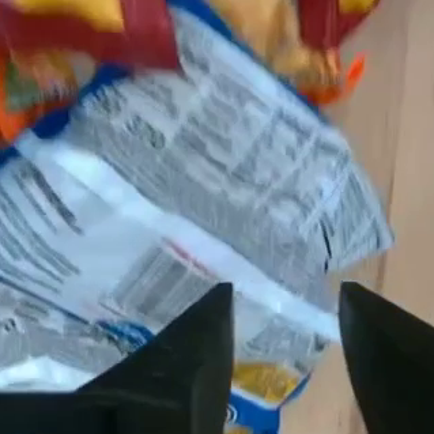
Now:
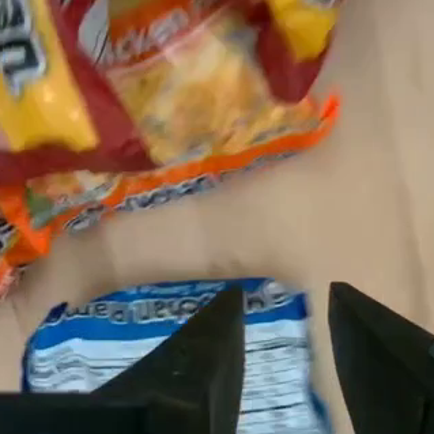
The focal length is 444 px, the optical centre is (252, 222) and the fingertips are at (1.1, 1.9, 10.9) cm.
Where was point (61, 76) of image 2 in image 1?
out of view
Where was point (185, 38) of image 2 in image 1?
out of view
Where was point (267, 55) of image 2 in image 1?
out of view
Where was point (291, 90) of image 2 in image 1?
[326, 36]
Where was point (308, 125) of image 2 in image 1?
[327, 81]
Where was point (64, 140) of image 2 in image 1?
[82, 12]
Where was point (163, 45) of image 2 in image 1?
out of view
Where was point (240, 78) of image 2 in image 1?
[276, 9]
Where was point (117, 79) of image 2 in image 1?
out of view
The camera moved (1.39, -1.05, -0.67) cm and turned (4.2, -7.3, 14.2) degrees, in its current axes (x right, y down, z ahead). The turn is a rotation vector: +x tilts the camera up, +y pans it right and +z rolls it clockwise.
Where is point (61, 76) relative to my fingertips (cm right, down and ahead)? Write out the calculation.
Match in image 1: out of view, so can't triangulate
Estimated depth ≈ 10.9 cm
Right of the camera = (x − centre x) × depth ÷ focal length = (61 − 252) × 10.9 ÷ 444 = -4.7 cm
Down from the camera = (y − centre y) × depth ÷ focal length = (76 − 222) × 10.9 ÷ 444 = -3.6 cm
From the fingertips = (right, down, depth) − fingertips = (-4.7, -3.6, 10.9) − (1.1, 1.9, 10.9) = (-5.8, -5.5, 0.0) cm
Between the fingers? no
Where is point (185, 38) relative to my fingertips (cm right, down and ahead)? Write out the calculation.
Match in image 1: out of view, so can't triangulate
Estimated depth ≈ 14.9 cm
Right of the camera = (x − centre x) × depth ÷ focal length = (185 − 252) × 14.9 ÷ 444 = -2.2 cm
Down from the camera = (y − centre y) × depth ÷ focal length = (38 − 222) × 14.9 ÷ 444 = -6.2 cm
From the fingertips = (right, down, depth) − fingertips = (-2.2, -6.2, 14.9) − (1.1, 1.9, 10.9) = (-3.3, -8.1, 4.0) cm
Between the fingers? no
